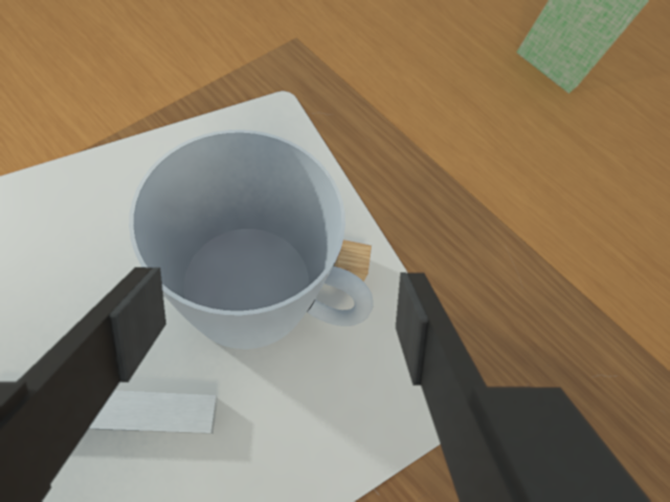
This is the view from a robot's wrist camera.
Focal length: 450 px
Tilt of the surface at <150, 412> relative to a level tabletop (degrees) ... 0
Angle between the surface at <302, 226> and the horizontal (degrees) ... 85
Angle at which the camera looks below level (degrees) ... 64
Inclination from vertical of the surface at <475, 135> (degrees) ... 90
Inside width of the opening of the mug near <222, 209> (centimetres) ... 10
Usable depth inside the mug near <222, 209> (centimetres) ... 9
